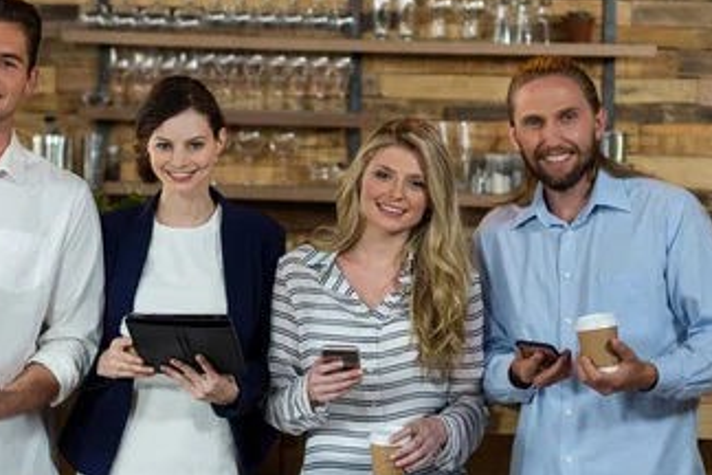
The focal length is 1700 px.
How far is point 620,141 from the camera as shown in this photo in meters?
6.21

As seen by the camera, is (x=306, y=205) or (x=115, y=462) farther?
(x=306, y=205)

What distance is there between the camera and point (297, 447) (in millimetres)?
3594

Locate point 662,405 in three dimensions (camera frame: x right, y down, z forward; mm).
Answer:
(537, 295, 3016)

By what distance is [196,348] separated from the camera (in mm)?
2847

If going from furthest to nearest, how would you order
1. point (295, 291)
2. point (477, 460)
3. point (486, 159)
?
1. point (486, 159)
2. point (477, 460)
3. point (295, 291)

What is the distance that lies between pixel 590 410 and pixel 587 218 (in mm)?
339

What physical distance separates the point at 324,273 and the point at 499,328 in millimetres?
347

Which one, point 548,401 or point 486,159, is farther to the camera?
point 486,159

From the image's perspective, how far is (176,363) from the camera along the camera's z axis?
9.49 feet

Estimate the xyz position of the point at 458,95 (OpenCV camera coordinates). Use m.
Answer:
(0.39, -0.54, 6.47)

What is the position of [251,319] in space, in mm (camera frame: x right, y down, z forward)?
(-189, 149, 3059)

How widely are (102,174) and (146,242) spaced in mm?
3166

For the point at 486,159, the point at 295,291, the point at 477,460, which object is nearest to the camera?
the point at 295,291

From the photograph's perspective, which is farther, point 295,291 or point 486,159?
point 486,159

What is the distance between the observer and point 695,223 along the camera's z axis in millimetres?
3006

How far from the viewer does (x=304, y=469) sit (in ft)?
9.94

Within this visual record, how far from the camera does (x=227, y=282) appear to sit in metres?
3.05

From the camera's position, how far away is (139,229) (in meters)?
3.10

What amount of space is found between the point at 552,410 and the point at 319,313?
0.45m

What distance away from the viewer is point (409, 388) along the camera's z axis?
300cm

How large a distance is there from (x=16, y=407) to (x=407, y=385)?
69cm

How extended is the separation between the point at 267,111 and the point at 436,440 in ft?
11.1
